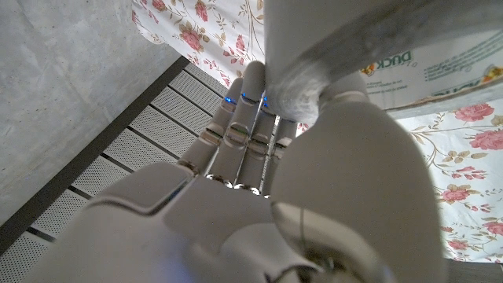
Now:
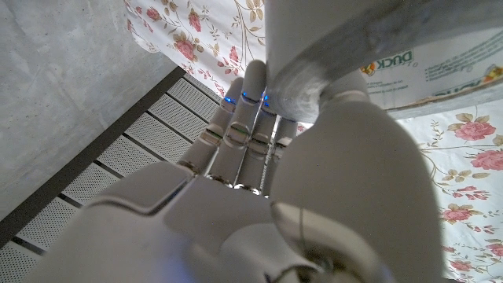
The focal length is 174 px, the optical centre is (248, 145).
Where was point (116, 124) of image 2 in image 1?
[121, 117]
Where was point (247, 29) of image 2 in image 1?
[254, 18]
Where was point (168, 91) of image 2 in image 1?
[170, 84]
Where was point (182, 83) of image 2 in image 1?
[184, 76]
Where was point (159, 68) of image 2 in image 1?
[161, 61]
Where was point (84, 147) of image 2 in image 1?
[91, 140]
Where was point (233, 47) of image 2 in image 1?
[240, 36]
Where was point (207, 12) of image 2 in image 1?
[214, 1]
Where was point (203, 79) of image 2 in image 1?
[209, 69]
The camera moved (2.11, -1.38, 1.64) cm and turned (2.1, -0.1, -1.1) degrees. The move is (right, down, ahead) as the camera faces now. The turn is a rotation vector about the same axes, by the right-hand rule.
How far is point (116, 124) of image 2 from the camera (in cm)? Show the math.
Match in image 1: (121, 117)
Lens distortion: small
Without the rotation = (121, 117) rotated by (-2.1, 0.1, 1.1) degrees = (123, 121)
Parallax in x = 123 − 116 = 7 px, too small to triangulate
Estimated depth ≈ 92.3 cm
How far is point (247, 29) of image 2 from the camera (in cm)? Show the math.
Match in image 1: (254, 18)
Lens distortion: small, but non-square pixels can throw off triangulation
Estimated depth ≈ 38.2 cm
